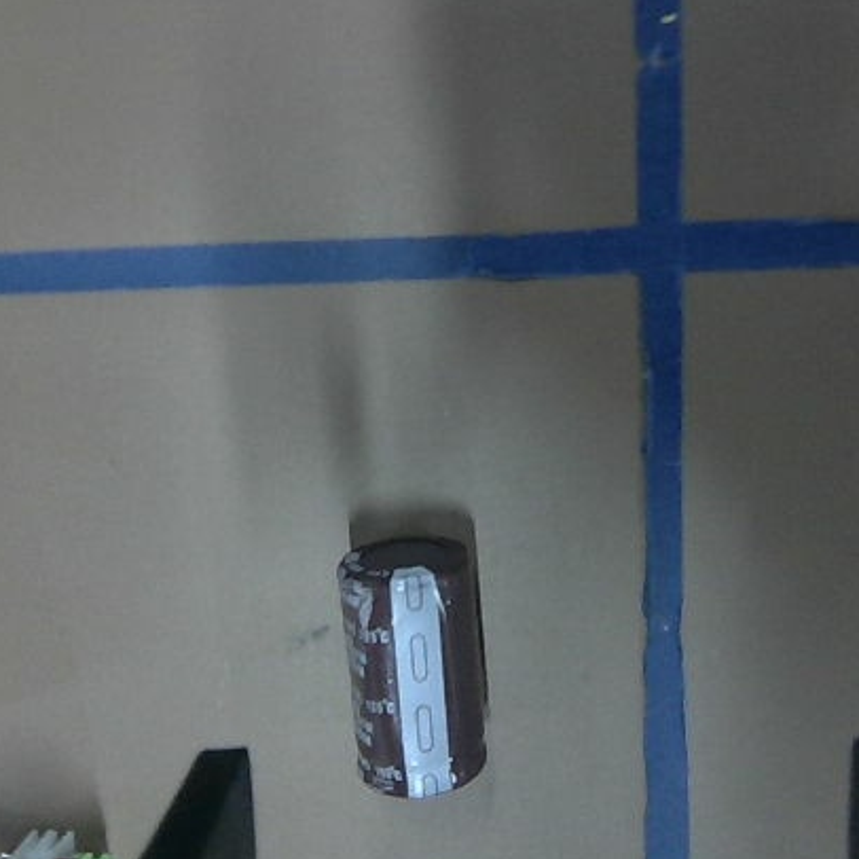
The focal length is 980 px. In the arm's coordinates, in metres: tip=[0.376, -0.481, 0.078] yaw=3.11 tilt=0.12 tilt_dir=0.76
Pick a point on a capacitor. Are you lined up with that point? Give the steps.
Capacitor: pixel (413, 667)
Where the gripper would land: (544, 597)
Offset right in the picture ≈ -0.028 m
Offset up in the picture ≈ -0.005 m
Picture right, in the arm's axes = (cos(yaw), sin(yaw)) = (cos(3.11), sin(3.11)) = (-1.000, 0.032)
Picture up, in the arm's axes = (-sin(yaw), cos(yaw)) = (-0.032, -1.000)
Move = offset right · picture right + offset up · picture up = -0.028 · (-1.000, 0.032) + (-0.005) · (-0.032, -1.000) = (0.028, 0.004) m
New position = tip + move = (0.376, -0.481) + (0.028, 0.004) = (0.404, -0.477) m
Length of the move = √(0.028² + 0.004²) = 0.028 m
Lined up (within 0.02 m)? 0.028 ≥ 0.02, so no
